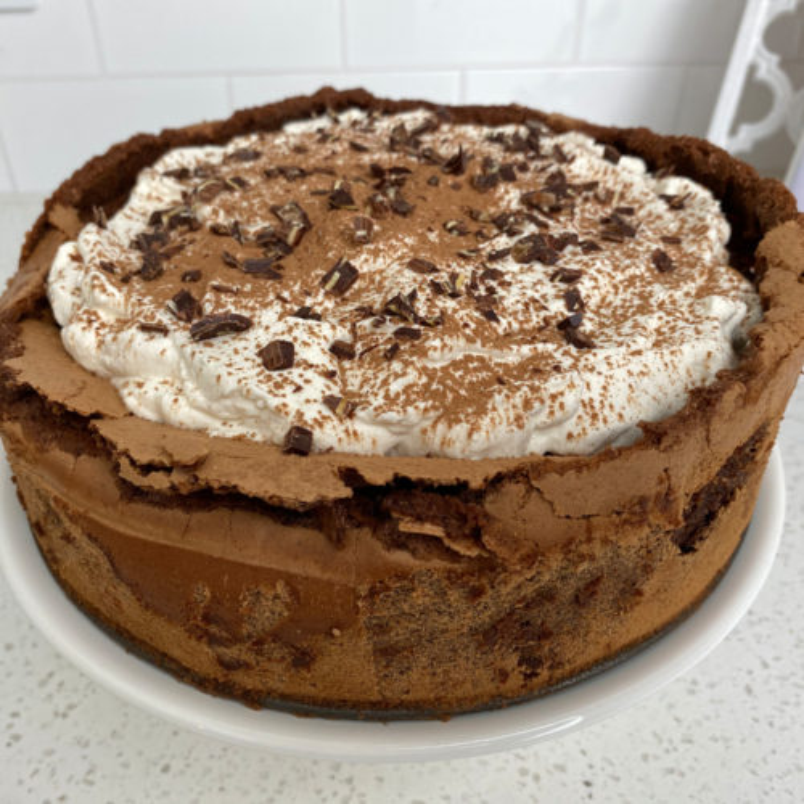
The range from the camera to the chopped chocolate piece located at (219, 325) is thirty-five centimetres.
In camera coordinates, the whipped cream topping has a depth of thirty-seven centimetres.
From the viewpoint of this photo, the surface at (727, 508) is thirty-five centimetres away.
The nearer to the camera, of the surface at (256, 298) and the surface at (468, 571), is the surface at (468, 571).
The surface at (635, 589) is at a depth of thirty-four centimetres.
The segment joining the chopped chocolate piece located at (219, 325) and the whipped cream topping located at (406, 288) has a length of six centimetres.
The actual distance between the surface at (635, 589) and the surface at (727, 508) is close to four centimetres.
